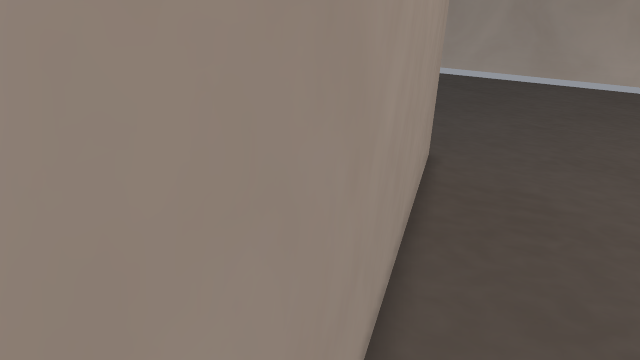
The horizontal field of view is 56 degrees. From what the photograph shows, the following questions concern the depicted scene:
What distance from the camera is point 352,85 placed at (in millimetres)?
322

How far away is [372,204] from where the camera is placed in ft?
1.598

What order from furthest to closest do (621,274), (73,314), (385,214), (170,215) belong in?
(621,274)
(385,214)
(170,215)
(73,314)

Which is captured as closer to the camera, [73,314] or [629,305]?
[73,314]

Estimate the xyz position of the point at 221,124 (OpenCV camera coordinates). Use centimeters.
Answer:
(-2.5, -1.4, 15.1)

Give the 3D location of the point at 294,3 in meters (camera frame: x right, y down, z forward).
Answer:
(-0.008, -0.058, 0.197)

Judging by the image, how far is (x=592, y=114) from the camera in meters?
2.307

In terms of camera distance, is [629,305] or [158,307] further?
[629,305]

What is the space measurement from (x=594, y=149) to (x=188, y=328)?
5.685ft

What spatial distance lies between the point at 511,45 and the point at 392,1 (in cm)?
337.0

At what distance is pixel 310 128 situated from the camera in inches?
9.59

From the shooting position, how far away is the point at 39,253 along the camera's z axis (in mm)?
89

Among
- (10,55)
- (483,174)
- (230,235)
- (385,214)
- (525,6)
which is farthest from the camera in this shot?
(525,6)

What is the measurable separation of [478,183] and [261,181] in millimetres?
1121

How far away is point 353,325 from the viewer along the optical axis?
0.478 metres

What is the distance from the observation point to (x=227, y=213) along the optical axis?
164 mm

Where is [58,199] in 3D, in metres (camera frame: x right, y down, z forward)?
(-0.040, 0.003, 0.092)

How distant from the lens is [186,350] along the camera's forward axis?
0.491 feet

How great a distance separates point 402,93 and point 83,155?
1.720ft

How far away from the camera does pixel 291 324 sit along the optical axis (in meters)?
0.261

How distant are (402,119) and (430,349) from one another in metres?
0.245

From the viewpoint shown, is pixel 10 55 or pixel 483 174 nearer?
pixel 10 55

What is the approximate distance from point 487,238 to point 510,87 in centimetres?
218.0
